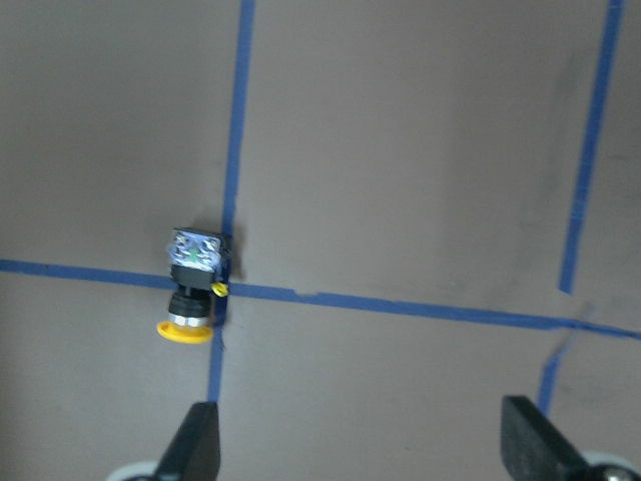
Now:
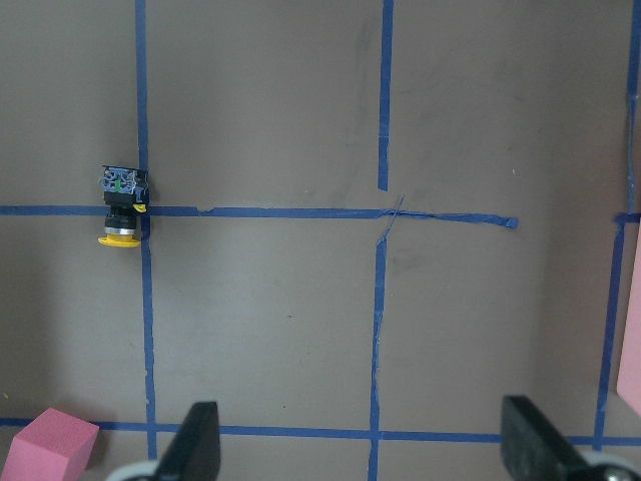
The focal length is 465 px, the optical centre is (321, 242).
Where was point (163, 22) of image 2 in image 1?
[276, 29]
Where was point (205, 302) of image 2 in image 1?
[293, 417]
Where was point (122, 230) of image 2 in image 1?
[192, 320]
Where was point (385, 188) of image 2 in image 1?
[567, 291]
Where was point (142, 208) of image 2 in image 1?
[223, 291]
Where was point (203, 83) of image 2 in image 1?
[324, 120]
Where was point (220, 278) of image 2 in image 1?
[317, 388]
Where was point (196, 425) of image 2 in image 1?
on the gripper
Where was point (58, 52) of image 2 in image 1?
[122, 59]
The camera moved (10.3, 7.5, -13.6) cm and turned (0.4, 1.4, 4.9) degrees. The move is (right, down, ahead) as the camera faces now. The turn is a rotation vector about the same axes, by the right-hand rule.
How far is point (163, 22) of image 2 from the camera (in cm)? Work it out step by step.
Match in image 1: (276, 29)
Lens distortion: small
Corrected for the turn = (276, 29) rotated by (-0.4, -1.4, -4.9) degrees = (247, 37)
Disparity in x = 247 − 163 = 84 px
Pixels from centre = 247 − 321 = -74 px
Depth = (focal length × move right − pixels from centre × move ahead) ÷ disparity = (465 × 10.3 − (-74) × (-13.6)) ÷ 84 = (4789.5 − 1006.4) ÷ 84 = 3783.1 ÷ 84 = 45.0 cm
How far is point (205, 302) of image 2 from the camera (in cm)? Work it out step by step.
Match in image 1: (293, 417)
Lens distortion: small
Corrected for the turn = (293, 417) rotated by (-0.4, -1.4, -4.9) degrees = (297, 423)
Disparity in y = 423 − 302 = 121 px
Pixels from centre = 423 − 242 = 181 px
Depth = (focal length × move down − pixels from centre × move ahead) ÷ disparity = (465 × 7.5 − 181 × (-13.6)) ÷ 121 = (3487.5 − (-2461.6)) ÷ 121 = 5949.1 ÷ 121 = 49.2 cm
